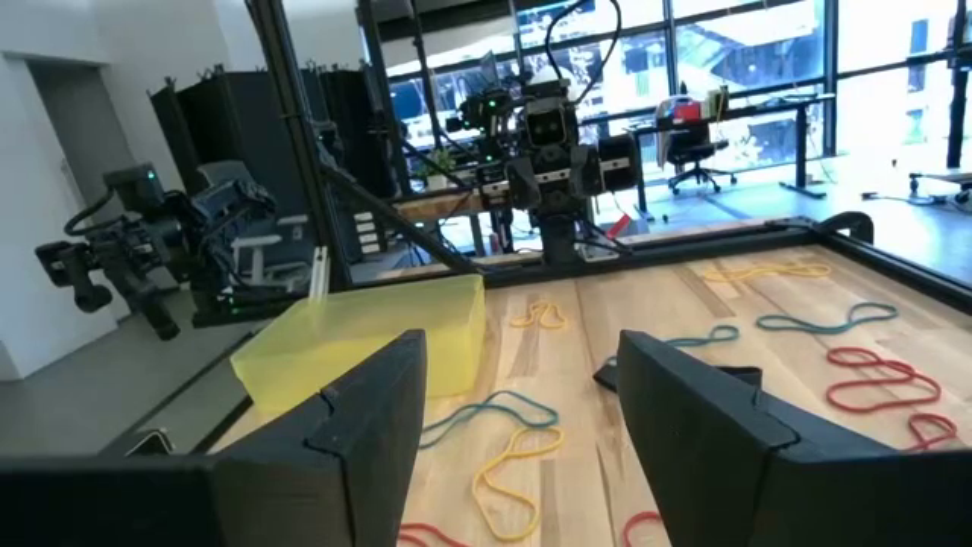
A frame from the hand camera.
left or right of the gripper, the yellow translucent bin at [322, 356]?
In this image, the yellow translucent bin at [322, 356] sits on the gripper's left.

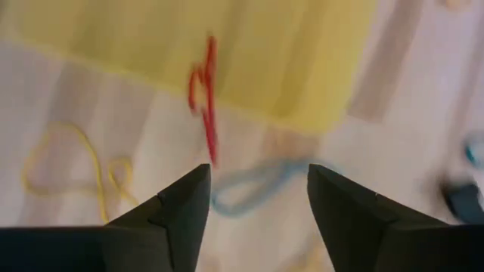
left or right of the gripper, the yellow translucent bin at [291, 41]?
In this image, the yellow translucent bin at [291, 41] sits on the gripper's right.

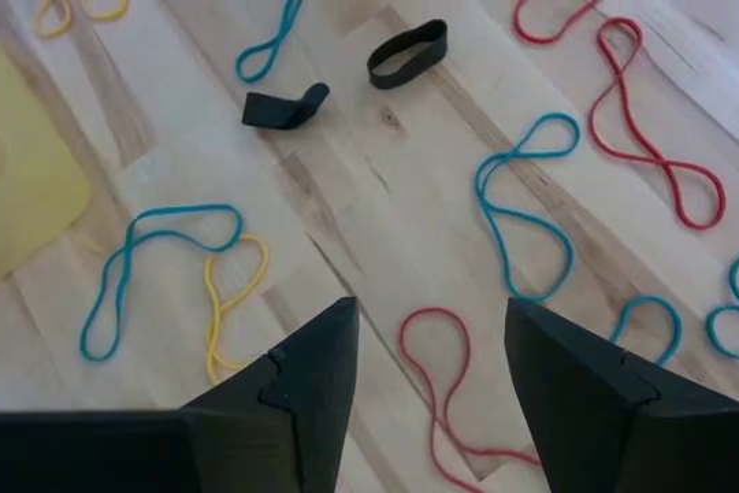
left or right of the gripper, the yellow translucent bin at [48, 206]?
In this image, the yellow translucent bin at [48, 206] sits on the gripper's left.

